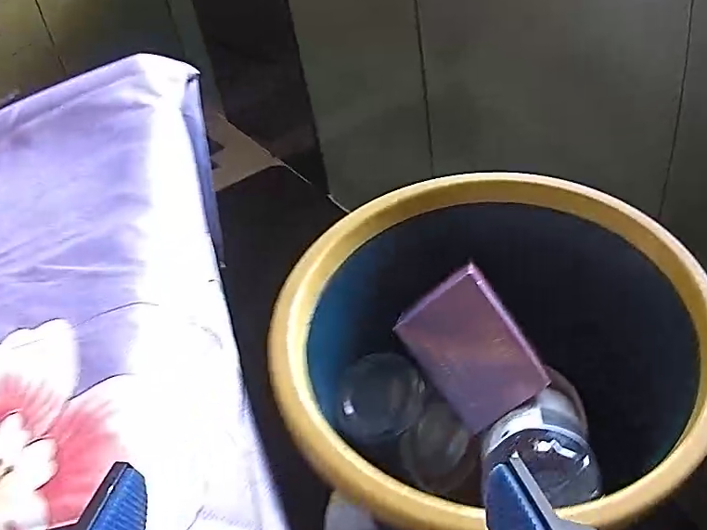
**I'd like the distance from the camera to the purple box seen at (477,356).**
About 292 mm.

**What's the purple box seen at (477,356)'s width?**
54 mm, roughly.

